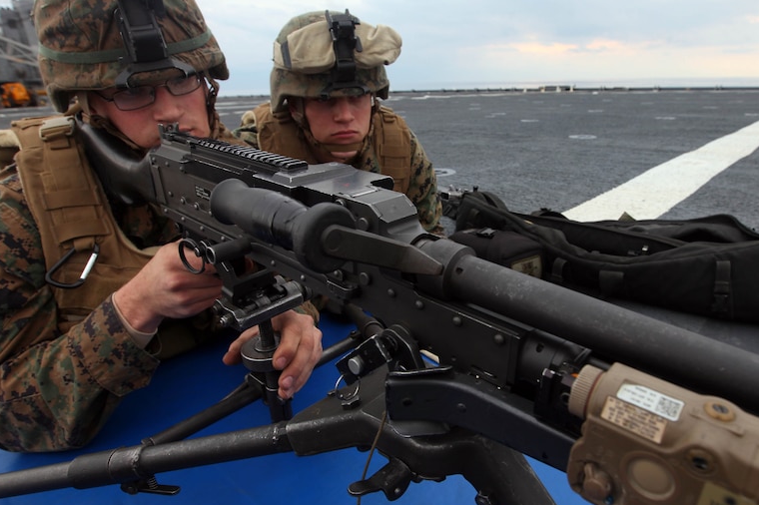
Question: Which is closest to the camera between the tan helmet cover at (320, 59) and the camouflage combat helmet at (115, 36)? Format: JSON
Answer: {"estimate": "camouflage combat helmet"}

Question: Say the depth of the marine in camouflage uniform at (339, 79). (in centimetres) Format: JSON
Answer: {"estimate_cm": 119.6}

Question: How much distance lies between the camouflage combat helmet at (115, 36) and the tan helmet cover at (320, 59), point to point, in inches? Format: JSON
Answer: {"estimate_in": 16.6}

